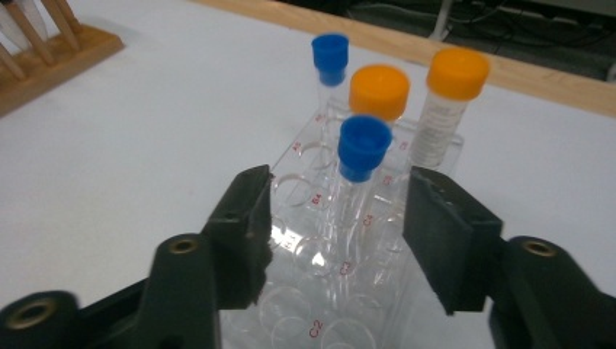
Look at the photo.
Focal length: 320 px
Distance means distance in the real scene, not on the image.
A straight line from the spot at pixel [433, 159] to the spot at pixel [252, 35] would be 31 cm long.
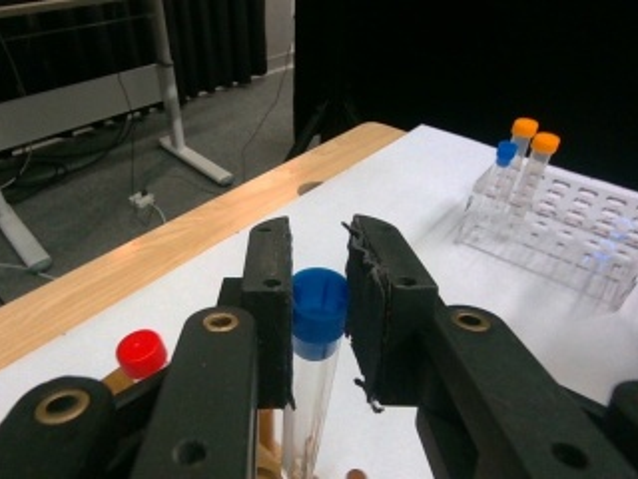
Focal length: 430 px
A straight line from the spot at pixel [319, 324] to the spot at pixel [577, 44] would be 107 cm long.
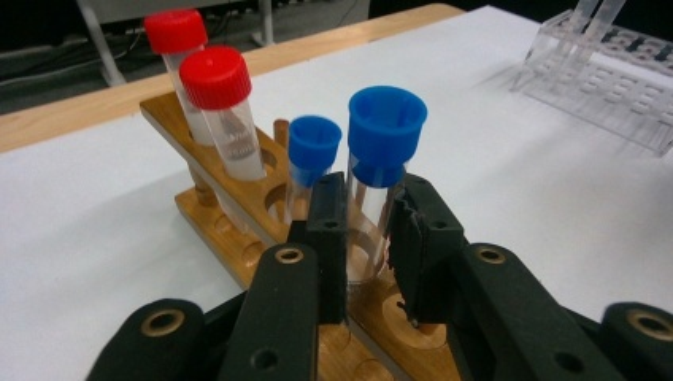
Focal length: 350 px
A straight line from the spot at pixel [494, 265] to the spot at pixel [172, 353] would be 6 cm long.
